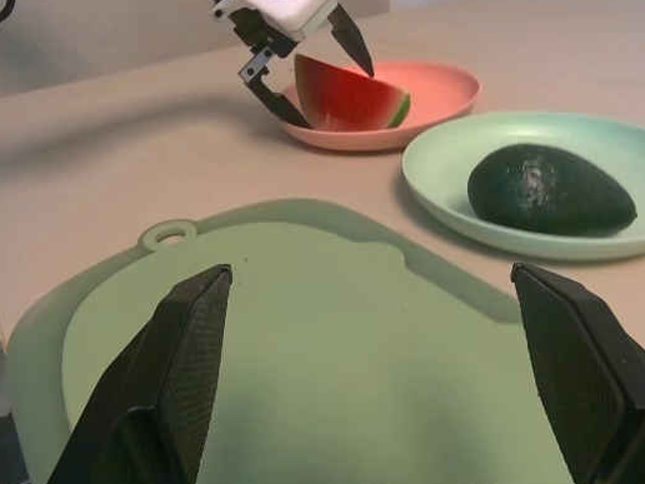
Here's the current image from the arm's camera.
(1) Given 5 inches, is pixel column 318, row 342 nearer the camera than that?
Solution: No.
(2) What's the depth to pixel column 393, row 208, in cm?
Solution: 32.5 centimetres.
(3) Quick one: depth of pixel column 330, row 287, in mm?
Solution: 264 millimetres.
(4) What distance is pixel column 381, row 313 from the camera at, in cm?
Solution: 24.5 centimetres.
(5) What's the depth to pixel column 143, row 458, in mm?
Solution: 82 millimetres.
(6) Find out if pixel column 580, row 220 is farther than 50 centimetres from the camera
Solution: No.
